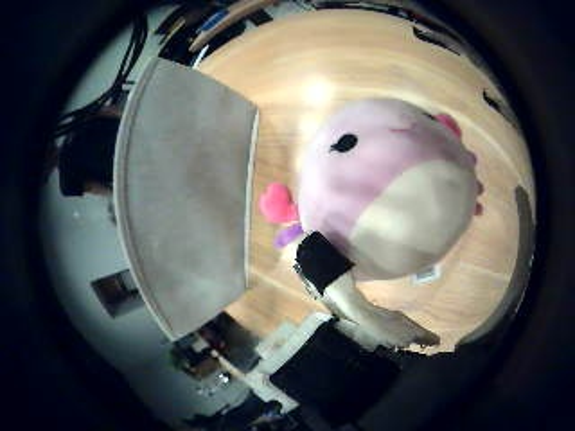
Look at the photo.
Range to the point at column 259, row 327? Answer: 0.245m
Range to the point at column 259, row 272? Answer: 0.208m
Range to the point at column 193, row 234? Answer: 0.123m
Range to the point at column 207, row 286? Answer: 0.147m
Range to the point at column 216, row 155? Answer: 0.130m
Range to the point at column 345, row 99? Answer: 0.111m
